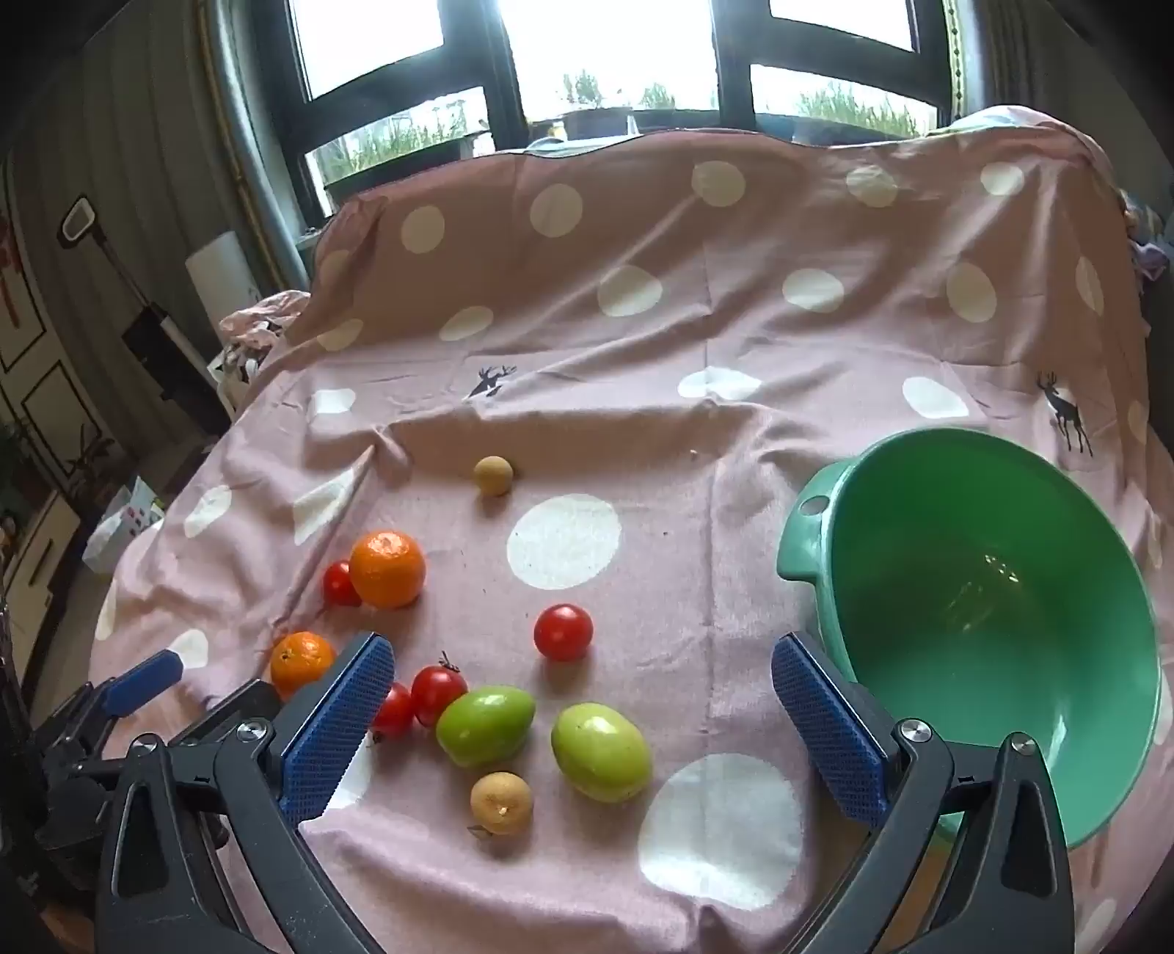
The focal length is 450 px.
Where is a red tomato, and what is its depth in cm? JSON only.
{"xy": [564, 627], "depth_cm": 20.3}
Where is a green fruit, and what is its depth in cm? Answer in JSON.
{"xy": [601, 753], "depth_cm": 15.0}
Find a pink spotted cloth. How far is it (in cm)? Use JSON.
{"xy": [670, 323], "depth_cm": 39.1}
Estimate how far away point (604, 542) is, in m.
0.261
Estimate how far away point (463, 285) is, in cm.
51.3
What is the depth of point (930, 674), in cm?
16.6
